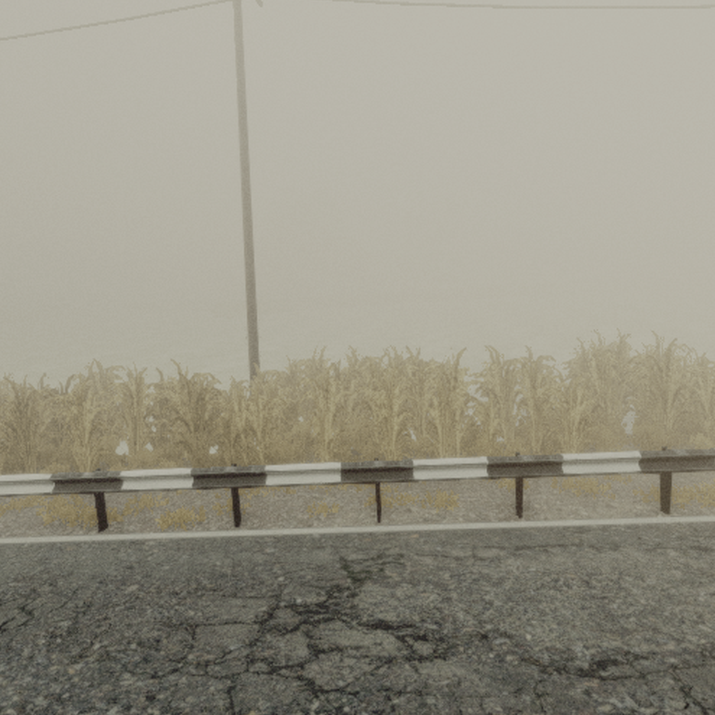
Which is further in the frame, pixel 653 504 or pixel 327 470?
pixel 653 504

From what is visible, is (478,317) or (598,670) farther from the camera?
(478,317)

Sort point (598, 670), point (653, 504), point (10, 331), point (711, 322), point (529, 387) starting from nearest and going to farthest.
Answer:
point (598, 670)
point (653, 504)
point (529, 387)
point (711, 322)
point (10, 331)

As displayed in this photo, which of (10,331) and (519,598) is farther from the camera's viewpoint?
(10,331)

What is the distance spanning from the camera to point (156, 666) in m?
4.06

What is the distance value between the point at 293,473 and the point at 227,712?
3.02 meters

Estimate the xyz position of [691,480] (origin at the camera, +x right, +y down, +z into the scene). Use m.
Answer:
(5.39, 1.97, 7.68)

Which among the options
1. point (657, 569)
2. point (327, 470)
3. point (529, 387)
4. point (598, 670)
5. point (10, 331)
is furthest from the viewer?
point (10, 331)

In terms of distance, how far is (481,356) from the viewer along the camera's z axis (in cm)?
2223

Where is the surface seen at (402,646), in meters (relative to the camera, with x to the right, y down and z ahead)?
(0.39, 2.53, 4.18)

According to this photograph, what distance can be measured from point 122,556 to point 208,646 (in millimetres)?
2252

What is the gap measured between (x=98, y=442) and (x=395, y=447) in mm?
5509

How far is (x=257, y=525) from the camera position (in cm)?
679

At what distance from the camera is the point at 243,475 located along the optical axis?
6449 mm

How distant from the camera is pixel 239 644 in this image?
14.0ft

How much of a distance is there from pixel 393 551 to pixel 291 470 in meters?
1.68

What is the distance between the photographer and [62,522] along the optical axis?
7049mm

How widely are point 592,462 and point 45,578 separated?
696 cm

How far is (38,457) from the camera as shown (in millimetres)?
9586
